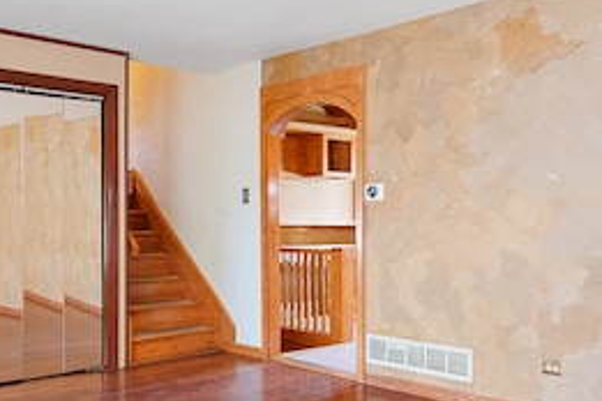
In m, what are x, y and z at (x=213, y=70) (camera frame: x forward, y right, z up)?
(6.37, -0.85, 1.24)

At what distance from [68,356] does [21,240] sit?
1.03 m

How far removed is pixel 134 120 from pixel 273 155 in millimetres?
2452

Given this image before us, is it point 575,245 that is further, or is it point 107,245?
point 107,245

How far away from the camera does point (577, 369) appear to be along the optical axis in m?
4.01

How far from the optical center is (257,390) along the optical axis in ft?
16.1

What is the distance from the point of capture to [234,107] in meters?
6.26

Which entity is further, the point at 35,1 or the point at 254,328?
the point at 254,328

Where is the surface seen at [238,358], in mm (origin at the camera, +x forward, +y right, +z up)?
(6062, -577, -1426)

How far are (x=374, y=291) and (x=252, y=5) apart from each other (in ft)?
7.38

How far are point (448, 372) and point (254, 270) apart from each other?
6.82 ft

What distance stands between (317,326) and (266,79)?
266cm

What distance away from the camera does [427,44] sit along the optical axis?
15.7 feet

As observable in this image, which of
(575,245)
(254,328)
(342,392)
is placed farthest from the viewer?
(254,328)

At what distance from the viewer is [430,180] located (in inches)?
188

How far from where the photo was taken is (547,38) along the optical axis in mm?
4169

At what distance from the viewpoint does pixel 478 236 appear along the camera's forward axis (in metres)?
4.48

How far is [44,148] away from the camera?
5.21 m

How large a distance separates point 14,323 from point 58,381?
0.56 m

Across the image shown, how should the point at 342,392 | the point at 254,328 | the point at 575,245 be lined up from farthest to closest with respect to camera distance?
1. the point at 254,328
2. the point at 342,392
3. the point at 575,245

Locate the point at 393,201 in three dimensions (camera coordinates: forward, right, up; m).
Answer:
(4.99, 0.66, -0.01)

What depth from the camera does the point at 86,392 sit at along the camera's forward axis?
15.7 ft
